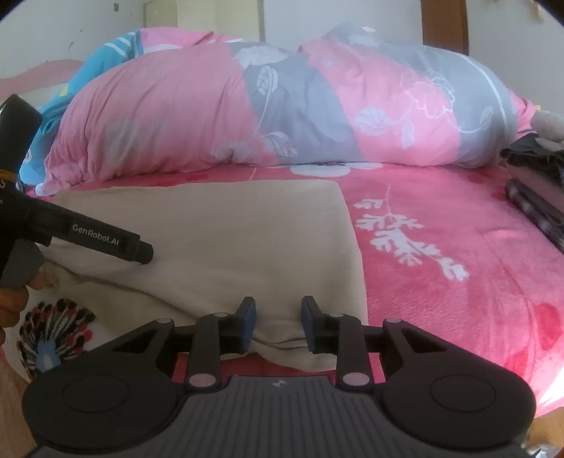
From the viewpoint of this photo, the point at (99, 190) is 35.9 centimetres away.
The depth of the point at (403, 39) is 198.6 centimetres.
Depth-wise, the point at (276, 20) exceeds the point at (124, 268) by 171.4 centimetres.
